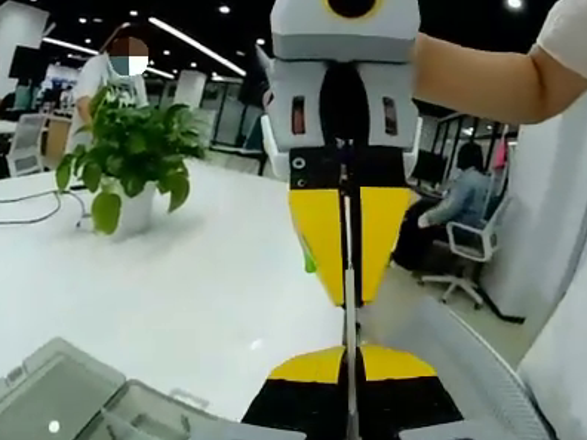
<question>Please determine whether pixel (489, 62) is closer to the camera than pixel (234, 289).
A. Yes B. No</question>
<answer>A.</answer>
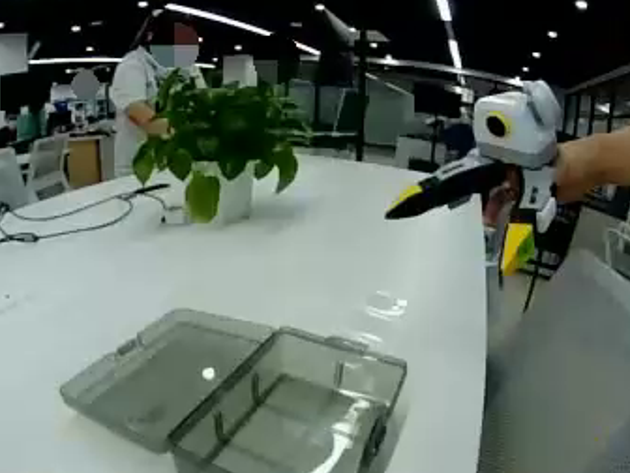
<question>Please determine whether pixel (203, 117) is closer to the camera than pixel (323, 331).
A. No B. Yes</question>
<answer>A.</answer>
